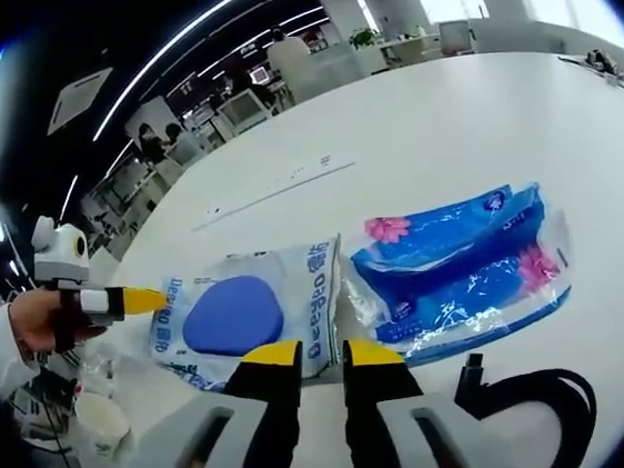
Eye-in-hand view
how far is it the point at (118, 220) to the point at (382, 278)
Use cm. Format: JSON Answer: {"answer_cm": 516.8}
Compared with the point at (352, 137), is the point at (462, 357) closer to the camera? Format: JSON Answer: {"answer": true}
Depth of the point at (255, 76) from the viewer (cm)? Format: JSON Answer: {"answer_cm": 257.1}
For this image, determine the depth of the blue tissue pack at pixel (461, 270). Use cm. Format: JSON Answer: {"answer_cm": 11.2}
Which is closer: the point at (233, 87), the point at (321, 141)? Format: JSON Answer: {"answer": "point at (321, 141)"}
Camera distance of the point at (118, 220) (cm)? Format: JSON Answer: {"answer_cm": 349.0}
